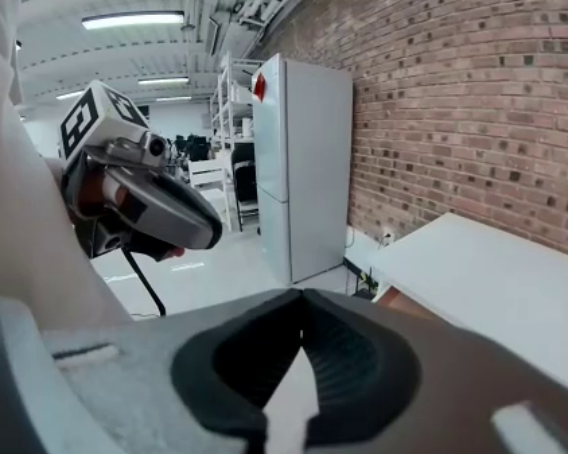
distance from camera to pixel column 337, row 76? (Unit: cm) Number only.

103.9

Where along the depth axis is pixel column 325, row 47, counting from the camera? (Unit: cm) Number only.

129.1

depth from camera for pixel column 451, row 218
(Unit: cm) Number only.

75.7

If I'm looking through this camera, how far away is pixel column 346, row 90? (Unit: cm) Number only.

111.1

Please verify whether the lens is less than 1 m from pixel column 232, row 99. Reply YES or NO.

NO

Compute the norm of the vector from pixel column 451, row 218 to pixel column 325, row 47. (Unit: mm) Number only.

1648

